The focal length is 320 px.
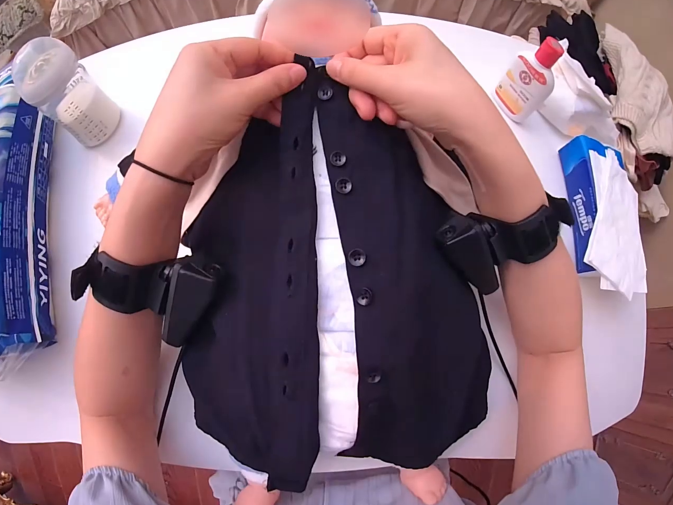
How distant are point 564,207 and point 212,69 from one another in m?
0.238

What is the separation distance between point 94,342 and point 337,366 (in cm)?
16.3

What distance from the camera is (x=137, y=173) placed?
0.147m

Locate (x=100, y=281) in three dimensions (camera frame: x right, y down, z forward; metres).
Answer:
(-0.143, 0.017, 0.158)

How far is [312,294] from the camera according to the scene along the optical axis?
0.184 m

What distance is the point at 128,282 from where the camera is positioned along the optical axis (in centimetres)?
16.3

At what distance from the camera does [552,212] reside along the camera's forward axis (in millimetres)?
180

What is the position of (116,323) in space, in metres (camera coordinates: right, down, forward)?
(-0.143, 0.045, 0.171)

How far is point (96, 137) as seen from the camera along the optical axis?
278 millimetres

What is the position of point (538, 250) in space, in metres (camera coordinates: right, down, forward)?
(0.142, -0.003, 0.193)

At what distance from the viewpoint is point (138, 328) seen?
18.9 centimetres

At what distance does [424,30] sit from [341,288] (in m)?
0.172

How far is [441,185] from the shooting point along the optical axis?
0.256 meters

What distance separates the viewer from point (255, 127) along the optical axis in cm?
22.2

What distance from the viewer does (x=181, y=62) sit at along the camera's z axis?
0.152 meters
